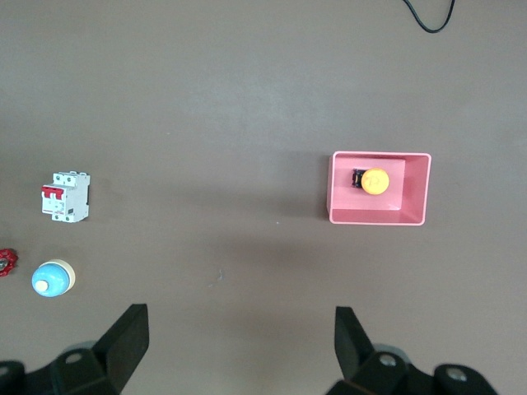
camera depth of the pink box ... 54 cm
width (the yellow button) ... 4 cm
